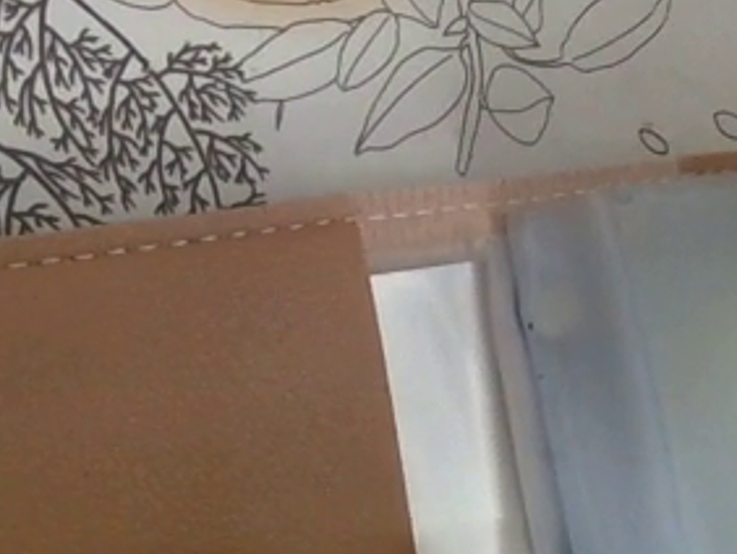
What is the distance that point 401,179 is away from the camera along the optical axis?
0.375 feet

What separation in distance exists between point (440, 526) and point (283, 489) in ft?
0.061

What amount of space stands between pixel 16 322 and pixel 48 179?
0.59 inches

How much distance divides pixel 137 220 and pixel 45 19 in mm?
23

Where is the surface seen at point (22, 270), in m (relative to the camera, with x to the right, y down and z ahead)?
(-0.033, -0.001, 0.098)

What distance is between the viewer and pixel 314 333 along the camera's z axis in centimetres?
10.7

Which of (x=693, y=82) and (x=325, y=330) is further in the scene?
(x=693, y=82)

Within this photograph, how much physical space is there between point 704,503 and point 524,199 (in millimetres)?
42

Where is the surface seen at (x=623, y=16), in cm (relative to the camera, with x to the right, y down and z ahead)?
(3.2, -3.3, 12.7)

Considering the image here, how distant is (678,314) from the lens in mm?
123

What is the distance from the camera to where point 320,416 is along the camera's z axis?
0.106m

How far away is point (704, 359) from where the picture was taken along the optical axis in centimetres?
12.3

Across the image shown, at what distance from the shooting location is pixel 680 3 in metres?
0.131

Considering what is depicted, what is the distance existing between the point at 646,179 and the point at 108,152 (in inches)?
2.54

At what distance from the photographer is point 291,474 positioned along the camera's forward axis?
0.341 ft

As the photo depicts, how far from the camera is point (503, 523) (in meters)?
0.113

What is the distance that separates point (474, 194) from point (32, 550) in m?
0.060

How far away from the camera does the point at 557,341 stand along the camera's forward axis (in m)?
0.118

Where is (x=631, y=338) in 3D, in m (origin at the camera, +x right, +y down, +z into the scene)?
(0.031, 0.007, 0.120)
